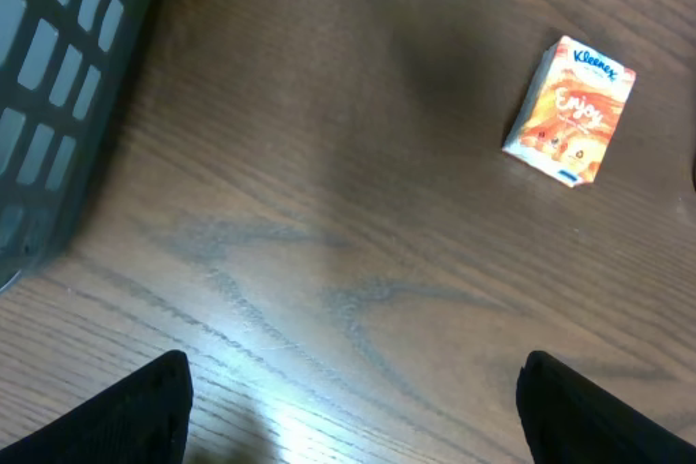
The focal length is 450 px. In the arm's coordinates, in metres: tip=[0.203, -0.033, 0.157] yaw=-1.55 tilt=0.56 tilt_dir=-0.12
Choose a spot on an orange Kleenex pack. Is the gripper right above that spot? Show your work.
Orange Kleenex pack: at (572, 112)
Spot straight below the gripper: (325, 303)
Offset right in the picture ≈ 0.137 m
Offset up in the picture ≈ 0.110 m
Picture right, in the arm's axes = (cos(yaw), sin(yaw)) = (cos(-1.55), sin(-1.55)) = (0.021, -1.000)
Picture up, in the arm's axes = (-sin(yaw), cos(yaw)) = (1.000, 0.021)
Move = offset right × picture right + offset up × picture up = 0.137 × (0.021, -1.000) + 0.110 × (1.000, 0.021) = (0.113, -0.135) m
Goal = tip + move = (0.203, -0.033) + (0.113, -0.135) = (0.316, -0.168) m
Length of the move = √(0.113² + (-0.135)²) = 0.176 m
Lined up (within 0.02 m)? 0.176 ≥ 0.02, so no
